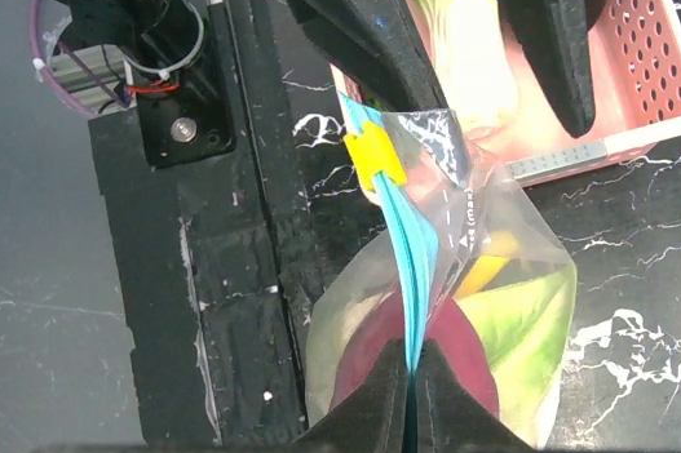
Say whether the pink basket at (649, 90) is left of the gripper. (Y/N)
N

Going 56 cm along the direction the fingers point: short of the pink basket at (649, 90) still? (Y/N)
N

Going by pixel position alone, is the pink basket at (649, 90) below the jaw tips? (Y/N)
N

